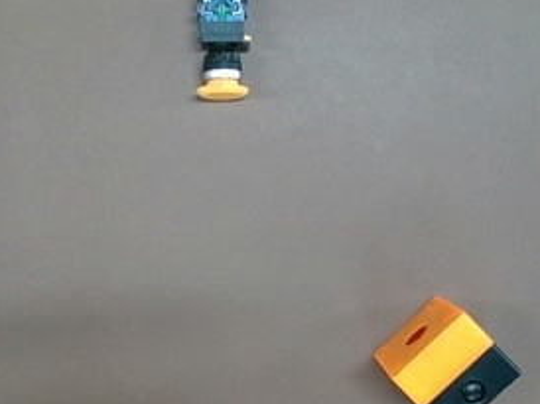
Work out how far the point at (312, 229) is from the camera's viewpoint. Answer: Roughly 614 mm
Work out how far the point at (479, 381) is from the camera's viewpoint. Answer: Roughly 551 mm
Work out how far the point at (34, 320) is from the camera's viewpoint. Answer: Roughly 605 mm
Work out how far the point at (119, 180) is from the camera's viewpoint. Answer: Roughly 604 mm
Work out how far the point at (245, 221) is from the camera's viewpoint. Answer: Roughly 611 mm
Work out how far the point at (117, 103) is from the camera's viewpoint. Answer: Roughly 601 mm
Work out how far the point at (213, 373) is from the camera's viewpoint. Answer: Roughly 615 mm
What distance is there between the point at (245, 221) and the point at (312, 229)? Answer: Roughly 54 mm
